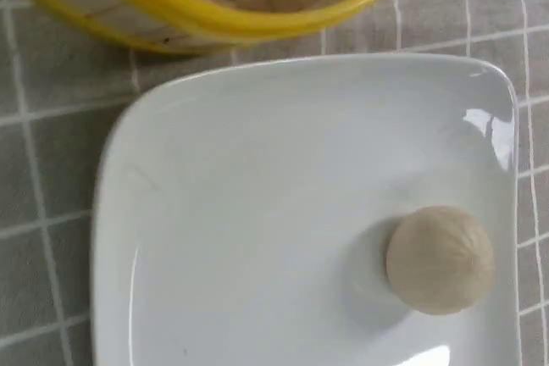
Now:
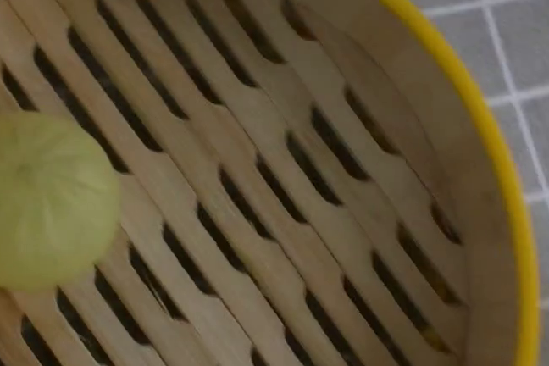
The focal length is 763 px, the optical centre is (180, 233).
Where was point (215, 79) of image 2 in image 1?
out of view
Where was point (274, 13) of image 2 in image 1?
out of view
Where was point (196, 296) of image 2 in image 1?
out of view
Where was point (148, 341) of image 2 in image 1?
out of view
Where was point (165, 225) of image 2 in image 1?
out of view
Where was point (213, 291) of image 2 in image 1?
out of view
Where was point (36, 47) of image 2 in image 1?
out of view
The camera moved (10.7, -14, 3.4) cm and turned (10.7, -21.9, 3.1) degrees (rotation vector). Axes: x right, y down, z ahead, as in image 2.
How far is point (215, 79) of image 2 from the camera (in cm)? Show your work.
Match in image 1: out of view, so can't triangulate
Estimated depth ≈ 24.9 cm
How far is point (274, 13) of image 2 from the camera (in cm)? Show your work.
Match in image 1: out of view, so can't triangulate
Estimated depth ≈ 25.0 cm
